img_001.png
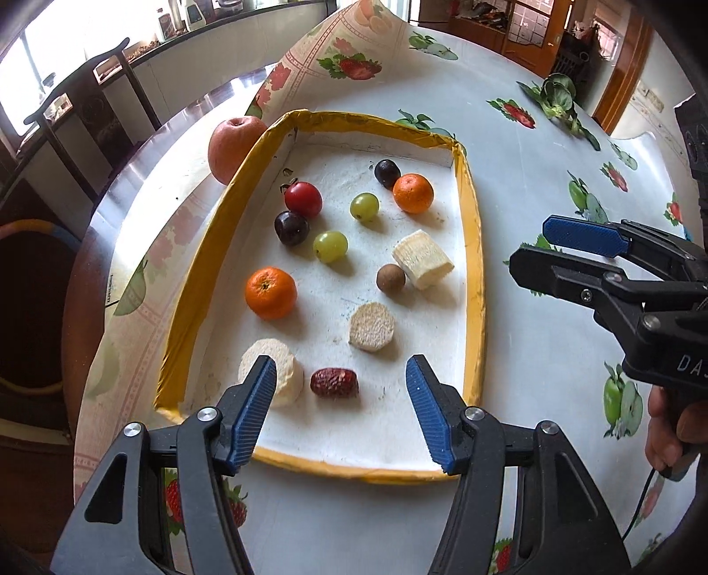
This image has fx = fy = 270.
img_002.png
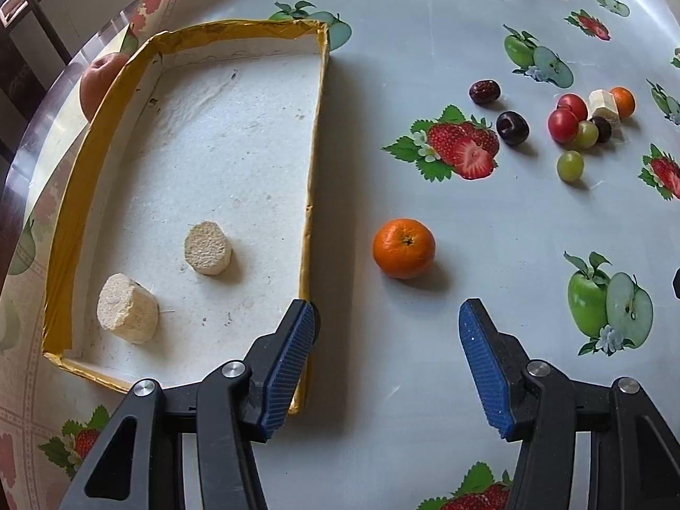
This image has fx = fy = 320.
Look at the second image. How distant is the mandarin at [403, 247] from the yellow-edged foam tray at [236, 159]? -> Approx. 142 millimeters
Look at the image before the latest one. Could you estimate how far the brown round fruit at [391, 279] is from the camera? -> Approx. 186 millimeters
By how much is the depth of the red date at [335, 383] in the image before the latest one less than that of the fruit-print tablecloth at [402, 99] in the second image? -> 101 millimeters
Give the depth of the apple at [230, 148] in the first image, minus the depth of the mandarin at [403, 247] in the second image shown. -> 34 millimeters
